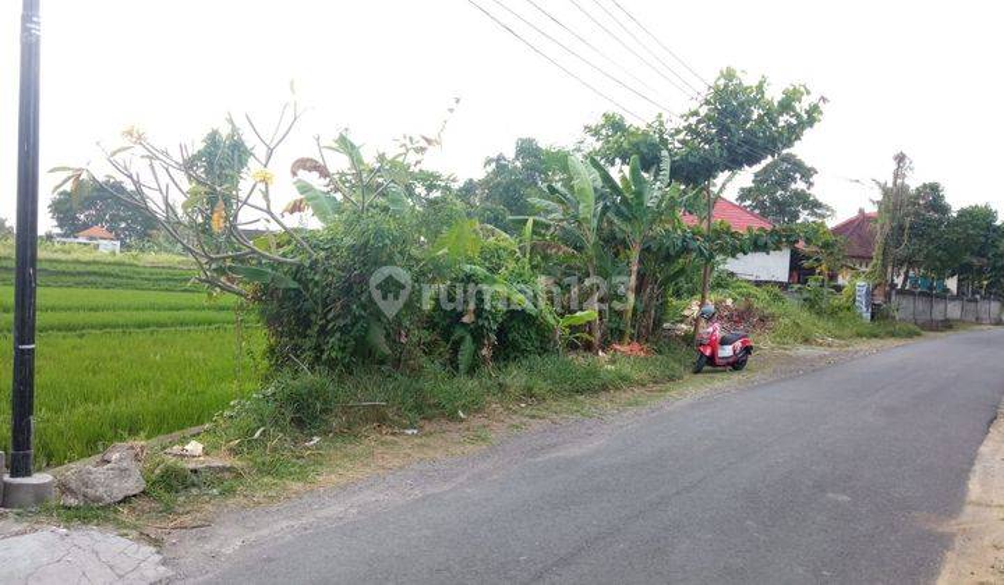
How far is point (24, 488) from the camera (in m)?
4.727
